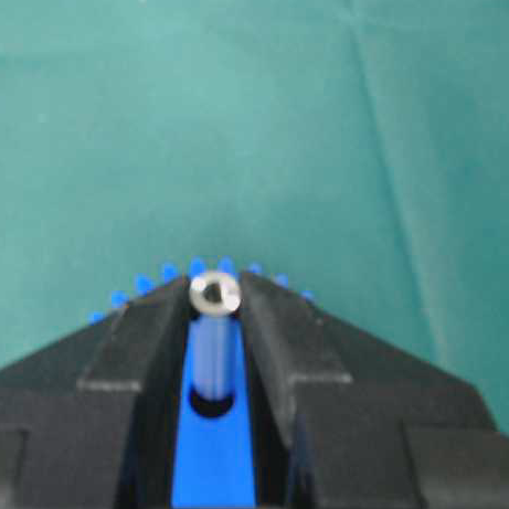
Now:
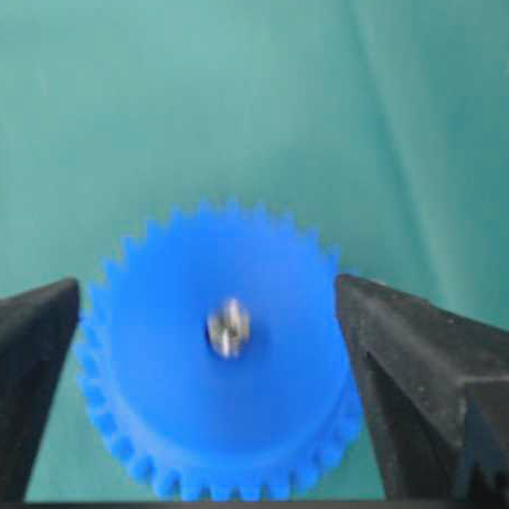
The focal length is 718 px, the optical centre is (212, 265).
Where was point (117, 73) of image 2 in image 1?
[108, 93]
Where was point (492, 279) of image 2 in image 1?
[488, 331]
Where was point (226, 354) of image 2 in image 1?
moved
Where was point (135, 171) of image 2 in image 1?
[124, 201]
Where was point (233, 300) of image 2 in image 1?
moved
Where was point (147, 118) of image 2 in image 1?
[138, 144]
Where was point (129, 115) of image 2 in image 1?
[120, 139]
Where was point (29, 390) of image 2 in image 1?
on the gripper
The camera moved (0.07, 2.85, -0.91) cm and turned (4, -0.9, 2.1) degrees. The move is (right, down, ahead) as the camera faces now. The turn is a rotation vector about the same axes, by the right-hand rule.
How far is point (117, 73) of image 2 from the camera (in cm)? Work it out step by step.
Match in image 1: (108, 93)
Lens distortion: small
With the camera's turn undone = (108, 93) rotated by (-4, 0.9, -2.1) degrees = (116, 149)
Parallax in y = 149 - 73 = 76 px
Pixels from centre = 149 - 265 = -116 px
Depth = (focal length · move down - pixels from centre · move ahead) / parallax = (718 · 2.85 - (-116) · (-0.91)) / 76 = (2046.3 - 105.56) / 76 = 1940.74 / 76 = 25.5 cm
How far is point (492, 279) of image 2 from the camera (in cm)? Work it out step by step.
Match in image 1: (488, 331)
Lens distortion: small
With the camera's turn undone = (488, 331) rotated by (-4, 0.9, -2.1) degrees = (507, 372)
Parallax in y = 372 - 279 = 93 px
Pixels from centre = 372 - 265 = 107 px
Depth = (focal length · move down - pixels from centre · move ahead) / parallax = (718 · 2.85 - 107 · (-0.91)) / 93 = (2046.3 - (-97.37)) / 93 = 2143.67 / 93 = 23.1 cm
